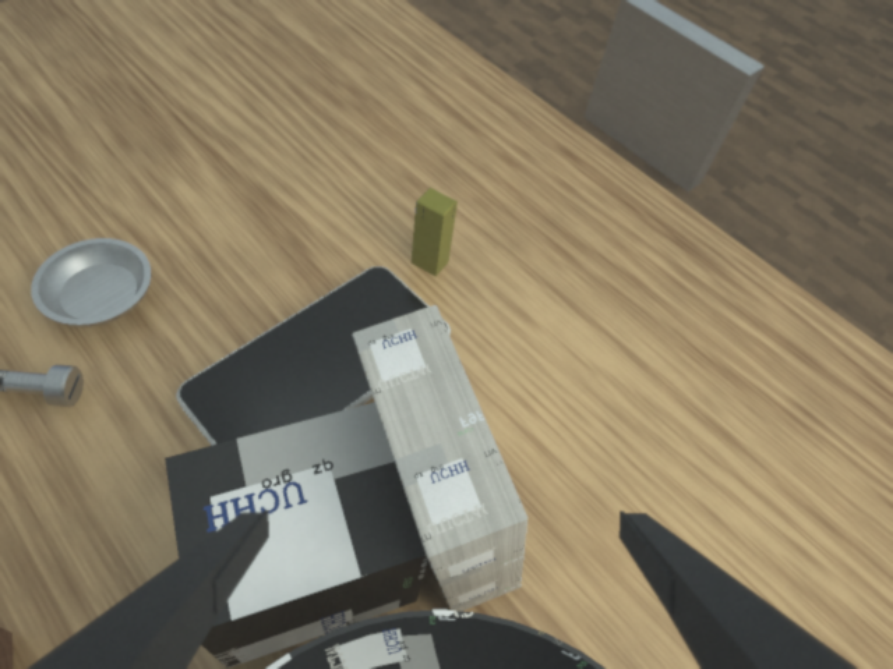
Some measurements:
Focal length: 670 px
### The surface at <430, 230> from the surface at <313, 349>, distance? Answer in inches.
4 inches.

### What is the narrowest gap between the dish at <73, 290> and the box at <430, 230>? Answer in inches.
6 inches.

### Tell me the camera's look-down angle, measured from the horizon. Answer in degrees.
55 degrees.

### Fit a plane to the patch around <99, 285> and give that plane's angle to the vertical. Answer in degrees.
90 degrees.

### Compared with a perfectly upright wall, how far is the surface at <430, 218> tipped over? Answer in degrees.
1 degree.

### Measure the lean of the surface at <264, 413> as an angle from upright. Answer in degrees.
90 degrees.

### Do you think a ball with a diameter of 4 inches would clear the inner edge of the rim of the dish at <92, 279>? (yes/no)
No.

